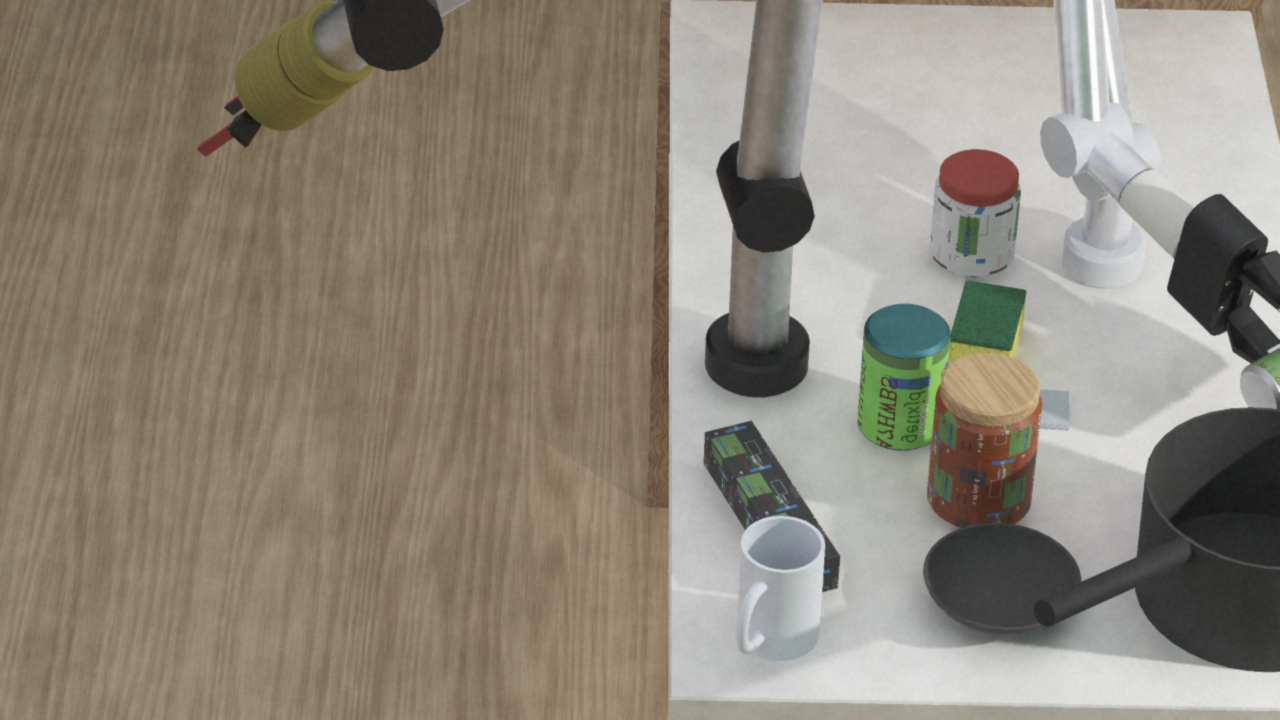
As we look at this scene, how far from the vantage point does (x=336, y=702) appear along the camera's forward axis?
390.0 cm

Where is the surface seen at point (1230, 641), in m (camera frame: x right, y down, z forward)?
(0.475, 0.226, 2.961)

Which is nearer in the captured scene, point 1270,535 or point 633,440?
point 1270,535

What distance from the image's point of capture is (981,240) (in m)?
3.339

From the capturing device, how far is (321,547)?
13.413 feet

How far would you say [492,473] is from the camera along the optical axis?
4.191 metres

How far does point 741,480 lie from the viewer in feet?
10.137

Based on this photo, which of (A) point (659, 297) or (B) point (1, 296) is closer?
(A) point (659, 297)

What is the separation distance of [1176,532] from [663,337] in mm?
1146

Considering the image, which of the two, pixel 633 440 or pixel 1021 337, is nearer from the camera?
pixel 1021 337

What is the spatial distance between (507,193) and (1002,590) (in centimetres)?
168.0

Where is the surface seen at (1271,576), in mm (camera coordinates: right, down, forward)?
(498, 171, 2907)

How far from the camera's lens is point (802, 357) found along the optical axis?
3228mm

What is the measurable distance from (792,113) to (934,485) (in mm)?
335

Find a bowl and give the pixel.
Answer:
[997,576]

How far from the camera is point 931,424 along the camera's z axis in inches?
124.78

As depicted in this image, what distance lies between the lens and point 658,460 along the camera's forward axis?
410.6 cm

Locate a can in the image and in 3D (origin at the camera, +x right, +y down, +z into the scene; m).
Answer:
(901, 375), at (0.222, 0.013, 3.124)

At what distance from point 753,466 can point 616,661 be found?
0.892 m
